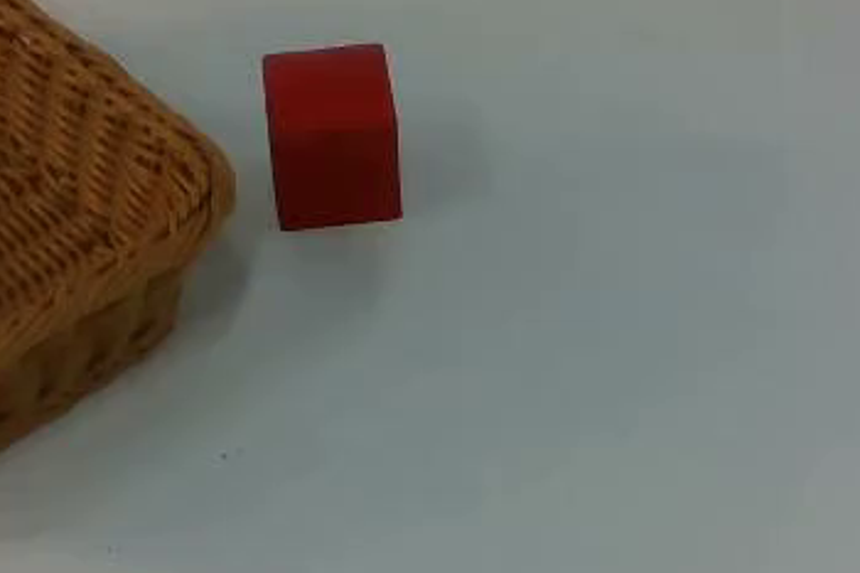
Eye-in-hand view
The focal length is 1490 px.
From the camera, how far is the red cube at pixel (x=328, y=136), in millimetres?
The depth is 550 mm.
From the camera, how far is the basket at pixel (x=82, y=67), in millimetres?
The depth is 552 mm.
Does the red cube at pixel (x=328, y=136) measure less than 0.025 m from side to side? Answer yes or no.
No
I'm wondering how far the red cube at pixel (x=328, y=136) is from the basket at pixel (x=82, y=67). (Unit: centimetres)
It's about 9 cm.
